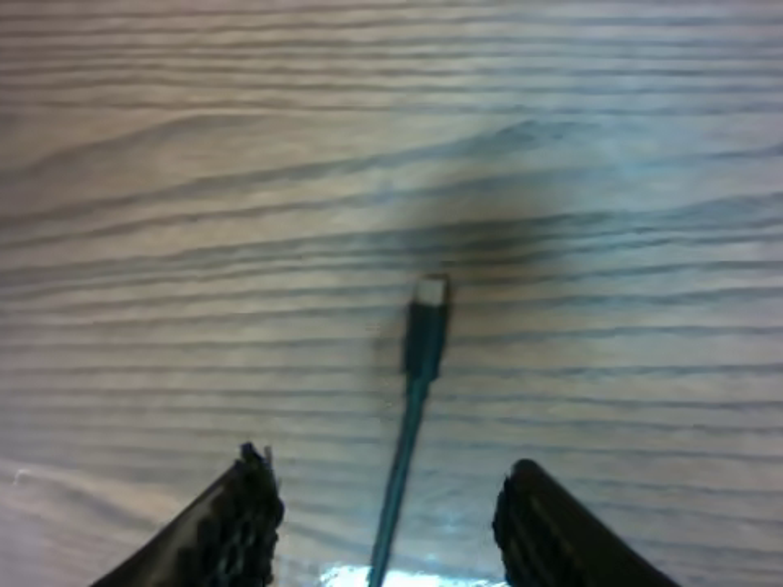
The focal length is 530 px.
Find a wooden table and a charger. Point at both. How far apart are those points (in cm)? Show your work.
Wooden table: at (80, 196), depth ≈ 16.9 cm
Charger: at (403, 449), depth ≈ 15.5 cm
Offset across the image ≈ 13.0 cm
Depth offset = 16.9 - 15.5 = 1.4 cm
Total distance = √(offset across the image² + depth offset²) = √(13.0² + 1.4²) = 13.1 cm
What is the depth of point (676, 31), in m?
0.132
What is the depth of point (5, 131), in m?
0.173
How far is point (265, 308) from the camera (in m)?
0.160
